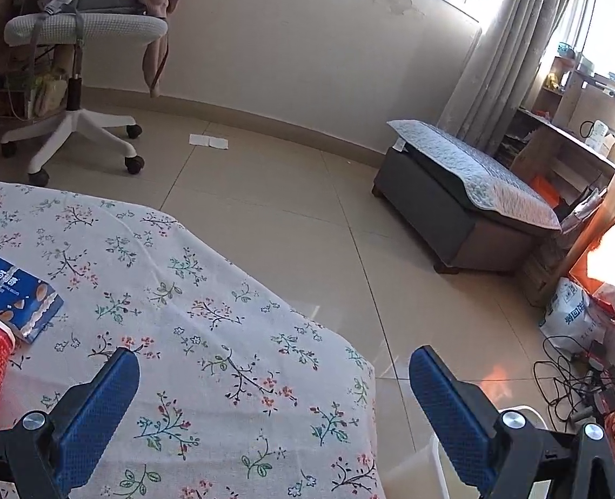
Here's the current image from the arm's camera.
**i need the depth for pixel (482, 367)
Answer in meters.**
0.770m

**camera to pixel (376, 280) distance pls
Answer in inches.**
36.1in

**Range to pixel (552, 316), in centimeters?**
102.9cm

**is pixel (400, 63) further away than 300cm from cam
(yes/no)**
no

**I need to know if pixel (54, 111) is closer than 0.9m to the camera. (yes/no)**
no

